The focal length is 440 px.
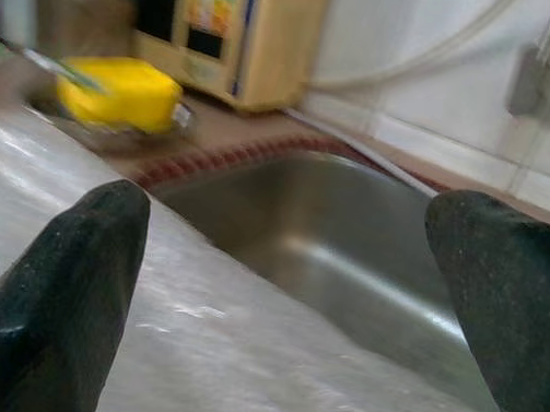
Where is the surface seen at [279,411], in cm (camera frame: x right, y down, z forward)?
(0.1, 7.4, 16.2)

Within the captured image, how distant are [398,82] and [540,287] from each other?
55.1 cm

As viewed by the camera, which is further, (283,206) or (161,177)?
(283,206)

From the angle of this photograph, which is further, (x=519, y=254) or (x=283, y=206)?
(x=283, y=206)

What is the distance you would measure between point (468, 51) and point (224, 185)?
1.079 ft

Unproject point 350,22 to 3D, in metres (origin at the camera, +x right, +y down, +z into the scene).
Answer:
(0.103, -0.251, 0.595)

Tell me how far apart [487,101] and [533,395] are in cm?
52.2

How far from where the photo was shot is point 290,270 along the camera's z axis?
55.9 centimetres

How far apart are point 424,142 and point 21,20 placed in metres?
0.592

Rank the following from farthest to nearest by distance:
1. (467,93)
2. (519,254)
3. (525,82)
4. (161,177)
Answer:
1. (467,93)
2. (525,82)
3. (161,177)
4. (519,254)

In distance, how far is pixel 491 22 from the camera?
19.66 inches

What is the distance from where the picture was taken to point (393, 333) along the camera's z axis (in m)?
0.504

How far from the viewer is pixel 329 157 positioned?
0.553 m

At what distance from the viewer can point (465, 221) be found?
8.9 cm

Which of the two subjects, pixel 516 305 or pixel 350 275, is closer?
pixel 516 305

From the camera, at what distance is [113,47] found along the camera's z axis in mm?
570

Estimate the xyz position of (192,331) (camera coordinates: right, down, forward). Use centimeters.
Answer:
(-3.4, 5.2, 18.4)

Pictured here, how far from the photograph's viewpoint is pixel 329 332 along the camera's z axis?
7.88 inches

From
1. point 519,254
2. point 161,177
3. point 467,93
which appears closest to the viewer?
point 519,254

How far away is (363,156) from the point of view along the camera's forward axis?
553mm

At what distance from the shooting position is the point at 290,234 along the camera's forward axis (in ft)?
1.900
